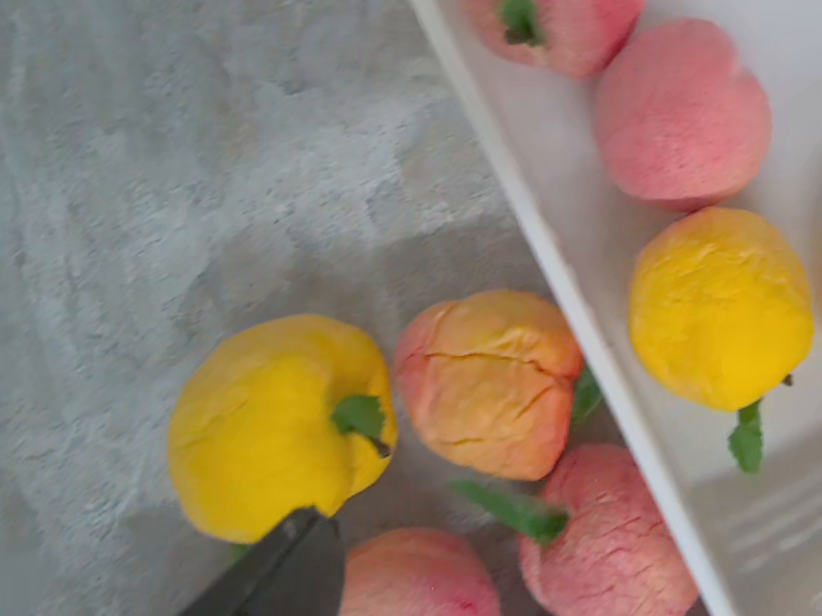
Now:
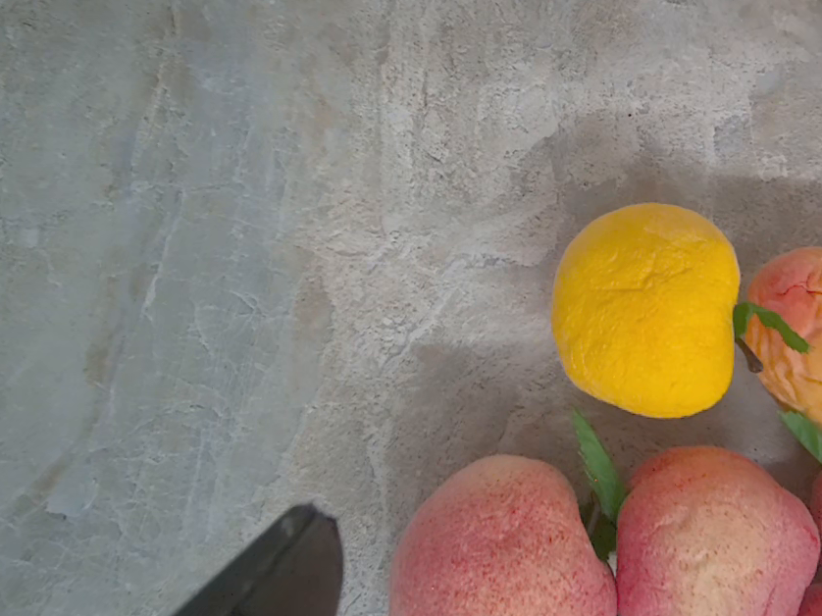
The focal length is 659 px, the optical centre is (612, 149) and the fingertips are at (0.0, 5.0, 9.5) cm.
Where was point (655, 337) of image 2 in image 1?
[225, 479]
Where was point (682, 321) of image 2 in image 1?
[246, 455]
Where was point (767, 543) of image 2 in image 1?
out of view
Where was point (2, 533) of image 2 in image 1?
out of view
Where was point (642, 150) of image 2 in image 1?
[298, 251]
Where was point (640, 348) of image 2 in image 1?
[217, 493]
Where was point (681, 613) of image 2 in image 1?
out of view
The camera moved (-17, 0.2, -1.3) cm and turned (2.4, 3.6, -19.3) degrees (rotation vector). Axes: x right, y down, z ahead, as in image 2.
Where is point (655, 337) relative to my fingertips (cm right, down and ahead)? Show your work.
Match in image 1: (225, 479)
Lens distortion: small
Without the rotation = (225, 479) rotated by (-2.4, -3.6, 19.3) degrees = (60, 365)
Parallax in x = 60 - 655 = -595 px
Pixels from centre = 60 - 612 = -552 px
Depth = (focal length * move right - pixels from centre * move ahead) / parallax = (659 * (-17) - (-552) * (-1.3)) / (-595) = (-11203 - 717.6) / (-595) = -11920.6 / (-595) = 20.0 cm
Right of the camera ~ 1.3 cm
Down from the camera ~ 5.3 cm
Offset = (right, down, depth) - fingertips = (1.3, 5.3, 20.0) - (0.0, 5.0, 9.5) = (1.3, 0.3, 10.5) cm
Would the fingertips close on that exact spot? no
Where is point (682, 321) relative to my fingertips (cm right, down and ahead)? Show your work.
Match in image 1: (246, 455)
Lens distortion: small
Without the rotation = (246, 455) rotated by (-2.4, -3.6, 19.3) degrees = (92, 348)
Parallax in x = 92 - 682 = -590 px
Pixels from centre = 92 - 612 = -520 px
Depth = (focal length * move right - pixels from centre * move ahead) / parallax = (659 * (-17) - (-520) * (-1.3)) / (-590) = (-11203 - 676) / (-590) = -11879 / (-590) = 20.1 cm
Right of the camera ~ 2.2 cm
Down from the camera ~ 4.9 cm
Offset = (right, down, depth) - fingertips = (2.2, 4.9, 20.1) - (0.0, 5.0, 9.5) = (2.2, -0.1, 10.6) cm
Would the fingertips close on that exact spot? no
